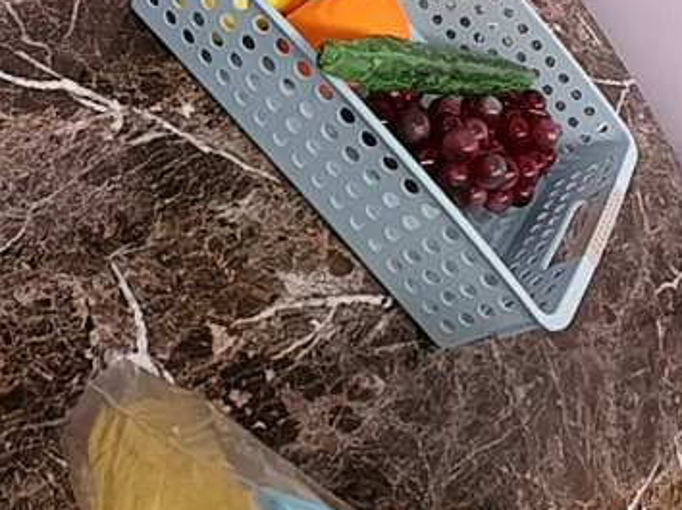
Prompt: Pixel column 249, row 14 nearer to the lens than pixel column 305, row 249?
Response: yes

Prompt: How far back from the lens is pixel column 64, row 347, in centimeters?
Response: 26.4

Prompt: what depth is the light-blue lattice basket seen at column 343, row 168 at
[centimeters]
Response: 32.4

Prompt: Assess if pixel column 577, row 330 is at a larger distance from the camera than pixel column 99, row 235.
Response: yes

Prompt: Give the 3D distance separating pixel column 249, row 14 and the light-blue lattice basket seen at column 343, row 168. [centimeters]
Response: 8.8

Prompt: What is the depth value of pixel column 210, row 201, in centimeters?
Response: 33.0

